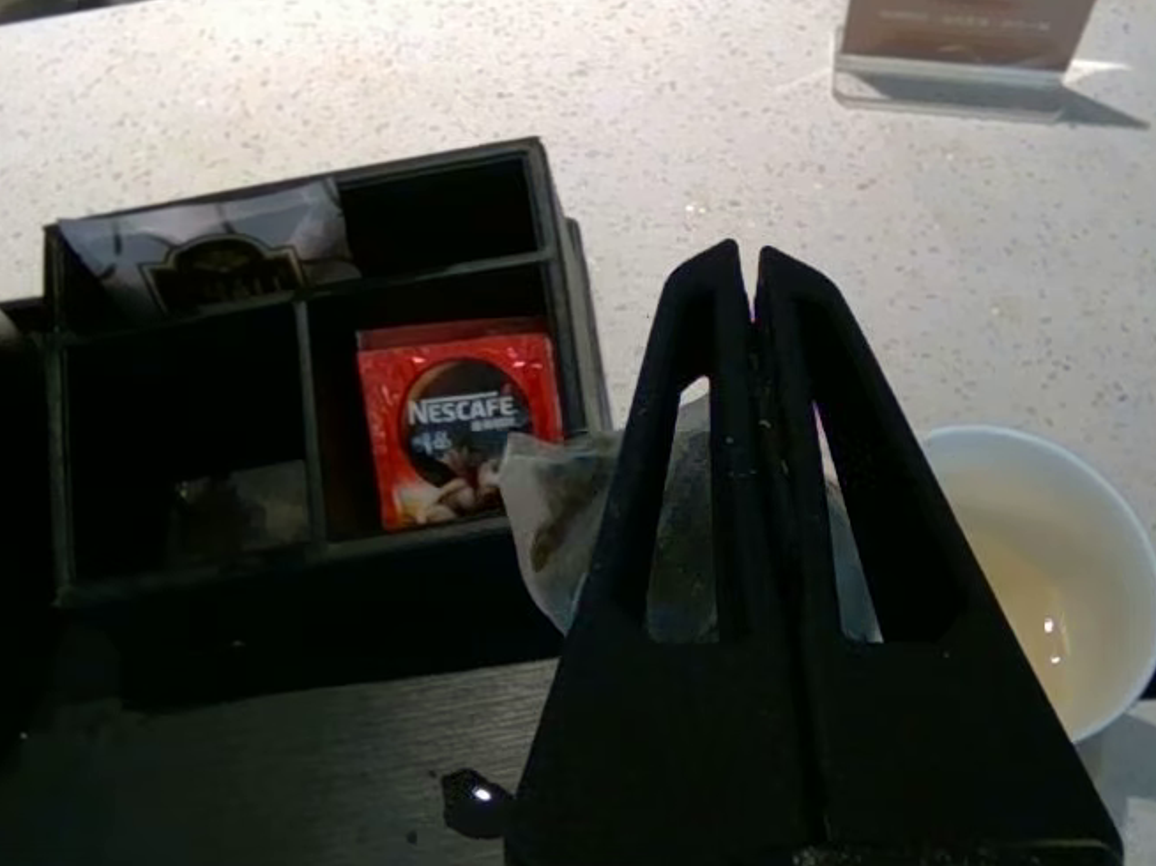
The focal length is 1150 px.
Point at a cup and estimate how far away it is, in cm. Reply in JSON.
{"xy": [1116, 647], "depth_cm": 30.7}
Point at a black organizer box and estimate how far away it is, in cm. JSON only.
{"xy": [197, 396], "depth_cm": 38.8}
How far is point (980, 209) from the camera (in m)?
0.48
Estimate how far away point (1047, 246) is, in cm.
46.6
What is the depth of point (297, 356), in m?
0.38
